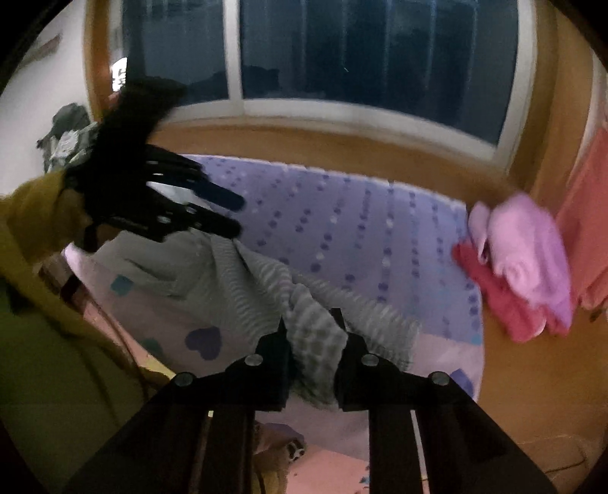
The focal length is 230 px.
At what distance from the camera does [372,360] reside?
3.09 inches

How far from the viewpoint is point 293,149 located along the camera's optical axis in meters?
0.439

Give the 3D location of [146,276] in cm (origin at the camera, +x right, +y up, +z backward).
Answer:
(-20.1, -2.7, -24.9)

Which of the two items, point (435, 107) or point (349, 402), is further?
point (435, 107)

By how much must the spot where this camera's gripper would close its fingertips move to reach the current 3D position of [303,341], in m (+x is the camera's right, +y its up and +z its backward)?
(-0.002, 0.001, 0.039)

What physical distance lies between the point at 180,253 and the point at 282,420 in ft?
0.701

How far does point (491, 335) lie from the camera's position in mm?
204

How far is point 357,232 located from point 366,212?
0.051 m

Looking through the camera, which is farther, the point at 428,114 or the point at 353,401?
the point at 428,114

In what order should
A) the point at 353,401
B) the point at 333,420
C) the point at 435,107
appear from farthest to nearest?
the point at 435,107
the point at 333,420
the point at 353,401

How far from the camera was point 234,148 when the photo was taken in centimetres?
48.7

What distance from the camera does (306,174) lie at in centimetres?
43.7

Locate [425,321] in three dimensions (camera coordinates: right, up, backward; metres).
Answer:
(0.131, -0.072, -0.222)

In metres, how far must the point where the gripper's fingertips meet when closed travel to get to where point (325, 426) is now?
0.111

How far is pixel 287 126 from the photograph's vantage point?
1.429 ft

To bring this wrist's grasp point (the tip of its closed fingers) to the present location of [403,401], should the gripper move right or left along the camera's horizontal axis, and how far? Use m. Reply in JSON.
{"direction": "right", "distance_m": 0.029}

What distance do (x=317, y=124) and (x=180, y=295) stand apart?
423 millimetres

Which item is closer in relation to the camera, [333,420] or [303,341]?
[303,341]

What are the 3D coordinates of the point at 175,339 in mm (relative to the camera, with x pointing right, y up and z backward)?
(-136, -89, -208)

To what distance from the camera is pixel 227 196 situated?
21.7 centimetres

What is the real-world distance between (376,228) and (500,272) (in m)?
0.189

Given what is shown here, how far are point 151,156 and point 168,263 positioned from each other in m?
0.129

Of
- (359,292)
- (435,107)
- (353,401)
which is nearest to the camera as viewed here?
(353,401)

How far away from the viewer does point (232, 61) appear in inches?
16.46

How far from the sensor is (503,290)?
214 mm

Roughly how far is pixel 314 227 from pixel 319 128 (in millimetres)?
235

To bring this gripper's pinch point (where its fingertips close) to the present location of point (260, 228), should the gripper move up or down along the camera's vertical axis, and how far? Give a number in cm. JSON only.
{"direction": "up", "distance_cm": 7.5}
